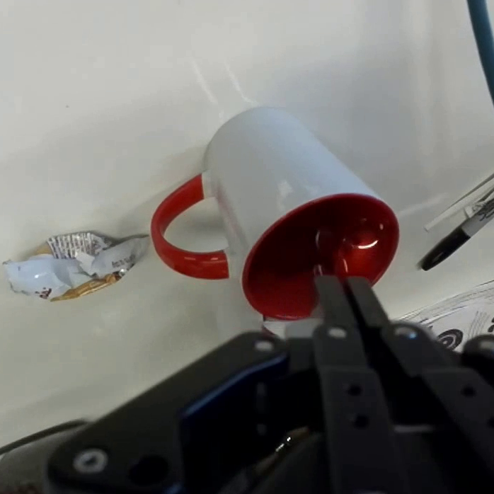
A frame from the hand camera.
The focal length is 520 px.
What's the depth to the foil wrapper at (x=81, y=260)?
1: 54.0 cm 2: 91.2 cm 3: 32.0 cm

3

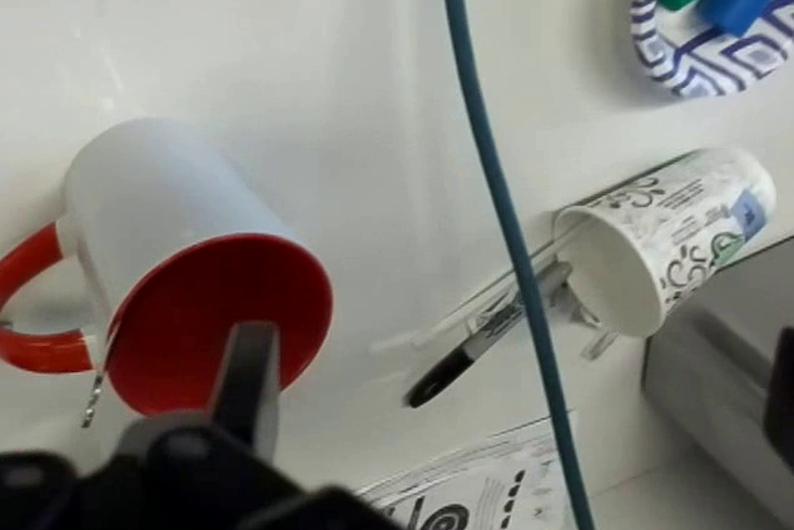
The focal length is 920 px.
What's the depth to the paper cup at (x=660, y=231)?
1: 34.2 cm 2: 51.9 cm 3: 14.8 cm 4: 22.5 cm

2

